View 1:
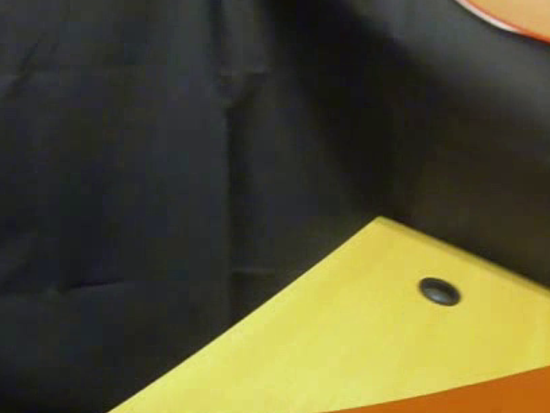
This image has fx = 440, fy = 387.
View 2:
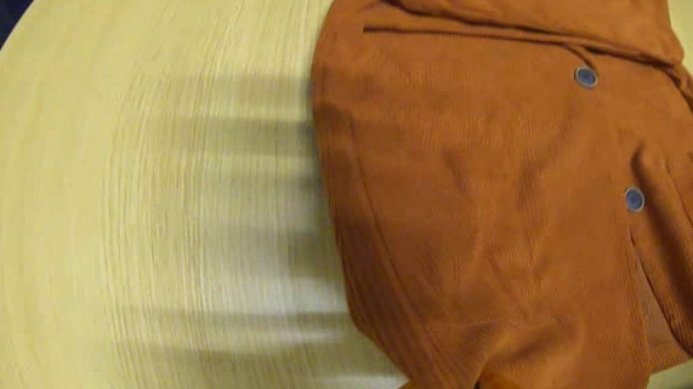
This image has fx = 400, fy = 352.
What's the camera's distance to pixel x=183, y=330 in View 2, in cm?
Approximately 23.5cm.
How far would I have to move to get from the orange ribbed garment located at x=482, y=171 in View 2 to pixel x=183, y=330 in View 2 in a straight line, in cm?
Estimated: 25.2cm.
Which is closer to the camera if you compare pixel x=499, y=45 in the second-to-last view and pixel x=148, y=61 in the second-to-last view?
Pixel x=499, y=45 in the second-to-last view is closer.
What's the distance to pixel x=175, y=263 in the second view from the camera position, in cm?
Looks like 24.6cm.
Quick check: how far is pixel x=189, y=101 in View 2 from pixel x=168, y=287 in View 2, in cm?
Close to 15.1cm.
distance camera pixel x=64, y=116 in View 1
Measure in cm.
It's roughly 46.4cm from the lens.
